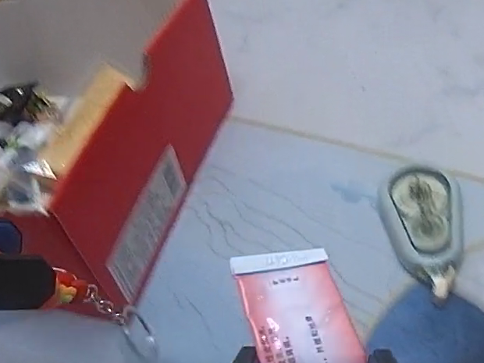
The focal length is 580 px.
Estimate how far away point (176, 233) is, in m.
0.37
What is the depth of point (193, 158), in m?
0.39
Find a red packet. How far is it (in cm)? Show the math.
Position in the image: (302, 325)
Edge pixels: (253, 338), (348, 313)
Size in pixels = √((348 − 253)² + (338 − 313)²) = 98 px
Actual size ≈ 2.5 cm
Depth = focal length × actual size ÷ size in pixels = 580 × 2.5 ÷ 98 = 14.8 cm
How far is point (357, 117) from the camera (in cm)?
42.3
